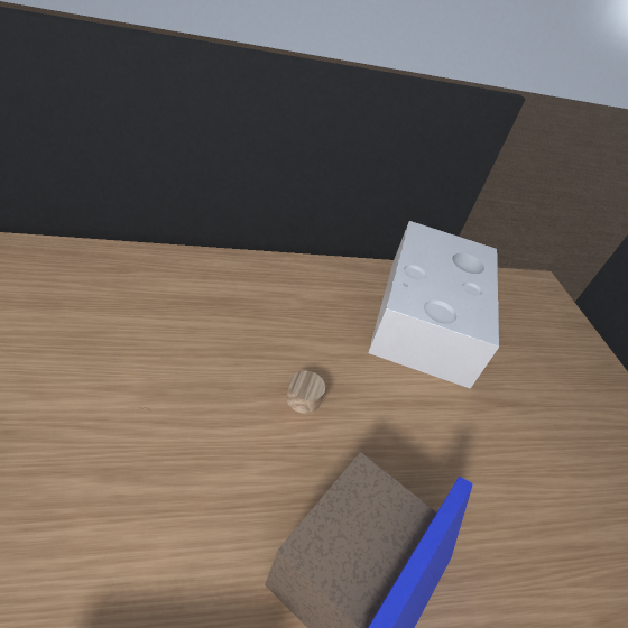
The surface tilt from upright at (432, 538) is 76 degrees.
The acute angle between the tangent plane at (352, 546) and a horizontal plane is 0 degrees.
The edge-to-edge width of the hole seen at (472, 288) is 2.3 centimeters.
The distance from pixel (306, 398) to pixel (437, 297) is 18.1 centimeters.
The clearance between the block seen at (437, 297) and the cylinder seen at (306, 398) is 8.3 centimeters.
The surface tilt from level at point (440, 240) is 0 degrees.
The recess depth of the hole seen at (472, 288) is 0.5 centimeters.
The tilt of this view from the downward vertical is 47 degrees.
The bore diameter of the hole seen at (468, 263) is 3.9 centimeters.
